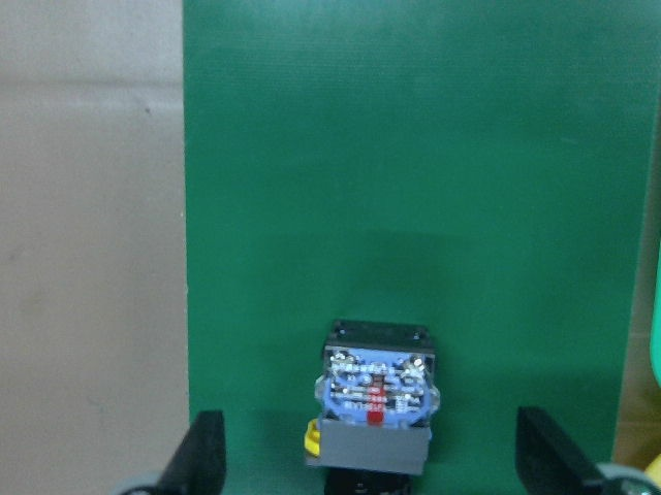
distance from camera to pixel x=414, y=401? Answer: 14 centimeters
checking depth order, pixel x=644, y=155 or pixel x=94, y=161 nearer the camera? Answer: pixel x=644, y=155
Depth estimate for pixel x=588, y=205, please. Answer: 15 centimeters
